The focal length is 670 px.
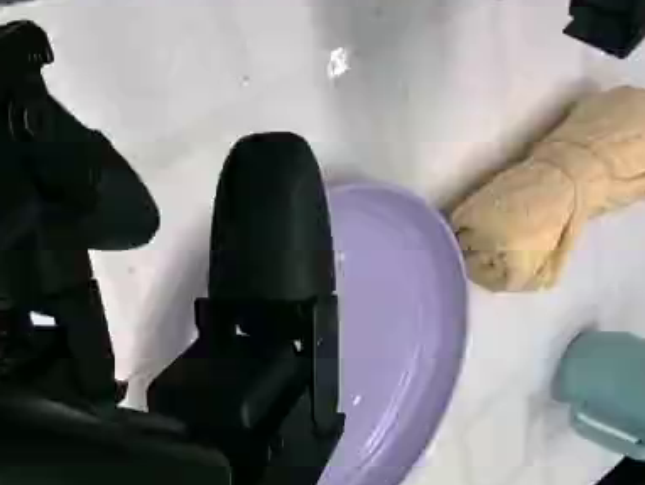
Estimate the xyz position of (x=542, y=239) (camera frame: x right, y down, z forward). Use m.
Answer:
(0.113, -0.001, 0.362)

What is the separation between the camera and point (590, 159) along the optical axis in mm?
387

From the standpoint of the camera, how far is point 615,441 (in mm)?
492

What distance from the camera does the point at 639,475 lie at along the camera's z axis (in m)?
0.77

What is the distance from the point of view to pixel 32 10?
22.4 cm

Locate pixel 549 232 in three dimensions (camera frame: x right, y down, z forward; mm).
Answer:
(117, -4, 365)

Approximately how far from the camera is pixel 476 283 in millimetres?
382

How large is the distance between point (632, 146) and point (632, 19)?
174mm

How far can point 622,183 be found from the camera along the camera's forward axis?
15.76 inches

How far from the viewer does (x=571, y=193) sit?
374 millimetres

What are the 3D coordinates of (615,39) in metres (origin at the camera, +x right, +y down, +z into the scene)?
(0.098, -0.068, 0.245)

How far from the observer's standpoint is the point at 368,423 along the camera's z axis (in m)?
0.37

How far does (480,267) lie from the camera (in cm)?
37.3
